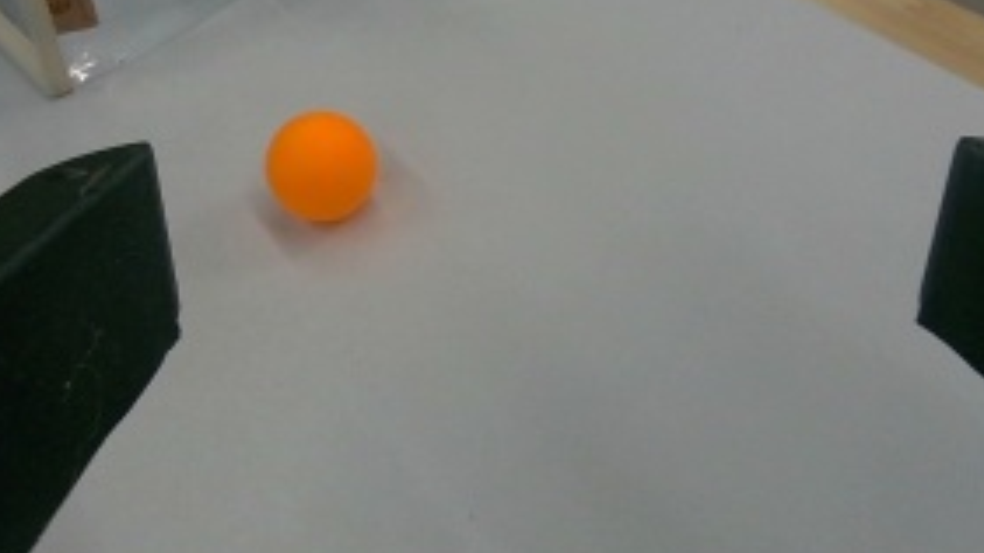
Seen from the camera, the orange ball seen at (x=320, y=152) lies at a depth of 27 centimeters.
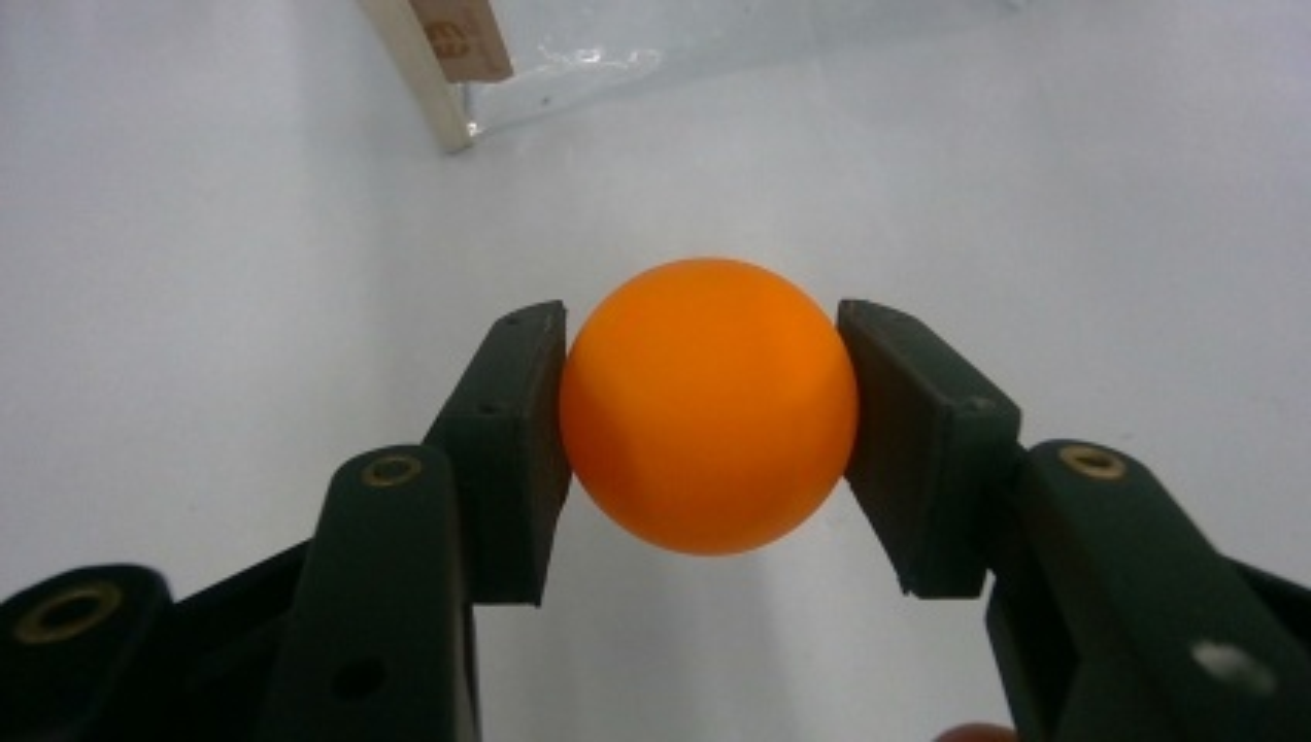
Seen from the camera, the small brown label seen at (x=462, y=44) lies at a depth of 16 centimeters.
